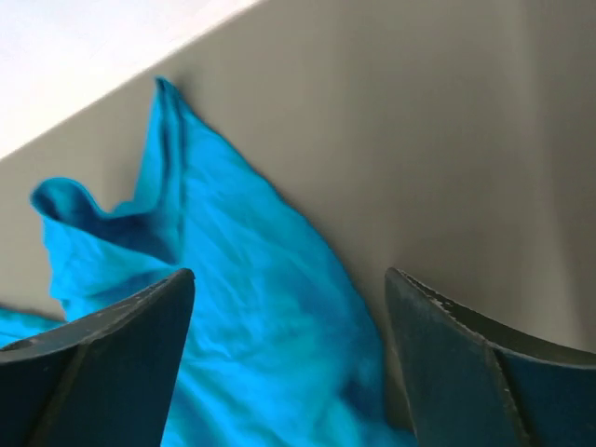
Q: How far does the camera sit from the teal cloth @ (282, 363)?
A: about 6.8 inches
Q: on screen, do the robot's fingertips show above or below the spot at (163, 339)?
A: above
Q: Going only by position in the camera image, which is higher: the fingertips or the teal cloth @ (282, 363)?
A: the fingertips
